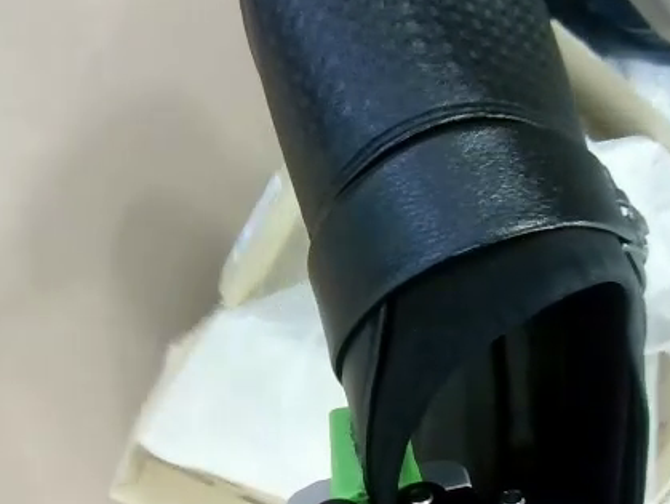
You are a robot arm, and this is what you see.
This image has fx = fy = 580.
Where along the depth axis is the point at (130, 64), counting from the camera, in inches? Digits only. 13.9
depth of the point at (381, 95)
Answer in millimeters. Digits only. 116
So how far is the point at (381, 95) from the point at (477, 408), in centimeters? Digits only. 7.8
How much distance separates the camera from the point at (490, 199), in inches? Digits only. 4.1
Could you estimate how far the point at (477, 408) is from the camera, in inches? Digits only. 5.4
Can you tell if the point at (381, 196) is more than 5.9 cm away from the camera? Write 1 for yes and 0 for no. 1
